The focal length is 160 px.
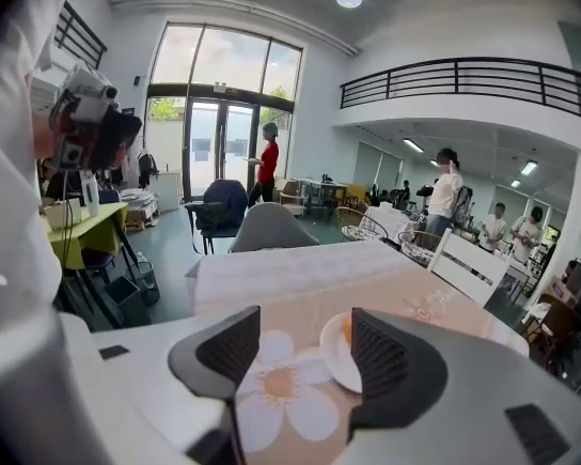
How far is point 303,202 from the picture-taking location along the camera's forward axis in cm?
357.7

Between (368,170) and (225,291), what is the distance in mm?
6310

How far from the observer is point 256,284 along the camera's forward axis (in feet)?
1.154

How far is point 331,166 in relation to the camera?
15.187 ft

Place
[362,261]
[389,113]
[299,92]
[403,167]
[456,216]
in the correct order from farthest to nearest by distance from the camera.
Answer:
[403,167]
[299,92]
[389,113]
[456,216]
[362,261]

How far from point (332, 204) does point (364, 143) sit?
9.667 feet

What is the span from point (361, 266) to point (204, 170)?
4115mm

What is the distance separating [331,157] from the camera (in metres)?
4.506

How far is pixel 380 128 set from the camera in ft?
12.236

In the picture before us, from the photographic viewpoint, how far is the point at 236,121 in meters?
3.313

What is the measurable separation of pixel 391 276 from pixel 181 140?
4.409m

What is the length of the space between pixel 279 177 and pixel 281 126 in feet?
4.577

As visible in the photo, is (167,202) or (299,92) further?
(299,92)

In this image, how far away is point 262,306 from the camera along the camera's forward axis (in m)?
0.297

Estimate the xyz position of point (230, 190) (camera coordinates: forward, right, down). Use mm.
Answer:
(1502, -588, -400)

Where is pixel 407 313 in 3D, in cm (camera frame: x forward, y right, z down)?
(28.4, 25.8, 18.6)

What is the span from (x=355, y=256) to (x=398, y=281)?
0.164 meters

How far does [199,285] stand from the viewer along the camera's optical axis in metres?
0.324

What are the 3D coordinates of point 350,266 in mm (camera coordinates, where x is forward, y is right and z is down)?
(453, 179, 103)

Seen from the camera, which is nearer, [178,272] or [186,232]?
[178,272]

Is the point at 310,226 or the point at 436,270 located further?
the point at 310,226

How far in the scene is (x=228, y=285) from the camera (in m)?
0.337

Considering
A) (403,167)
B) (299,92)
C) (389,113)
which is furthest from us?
(403,167)
